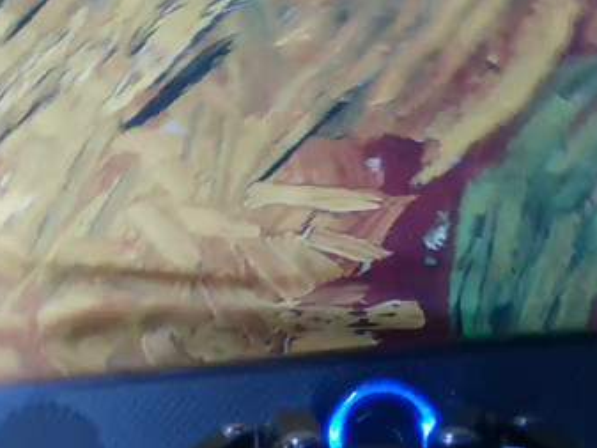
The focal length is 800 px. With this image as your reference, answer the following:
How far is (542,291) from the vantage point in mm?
264

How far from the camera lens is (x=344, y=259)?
10.64 inches

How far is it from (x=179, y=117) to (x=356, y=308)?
8.9 cm

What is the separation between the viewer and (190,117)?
280 millimetres

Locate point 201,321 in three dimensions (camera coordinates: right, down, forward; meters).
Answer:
(-0.032, 0.032, 0.273)

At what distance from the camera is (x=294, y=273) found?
0.887 ft

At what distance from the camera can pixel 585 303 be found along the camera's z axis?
0.862ft

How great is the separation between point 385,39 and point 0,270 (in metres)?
0.150

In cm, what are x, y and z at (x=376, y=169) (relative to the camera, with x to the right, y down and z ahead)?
(2.7, -1.9, 27.4)

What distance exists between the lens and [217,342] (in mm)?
272

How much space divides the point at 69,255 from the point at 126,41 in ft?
0.249

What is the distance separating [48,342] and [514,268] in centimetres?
15.5

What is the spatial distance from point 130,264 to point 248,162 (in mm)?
52

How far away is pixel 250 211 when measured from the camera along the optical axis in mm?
274

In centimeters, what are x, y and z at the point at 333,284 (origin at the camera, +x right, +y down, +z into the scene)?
(1.2, 2.0, 27.0)

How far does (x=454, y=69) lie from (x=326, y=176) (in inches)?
2.33

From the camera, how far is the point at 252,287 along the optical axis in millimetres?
271

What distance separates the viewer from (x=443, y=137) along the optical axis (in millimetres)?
274
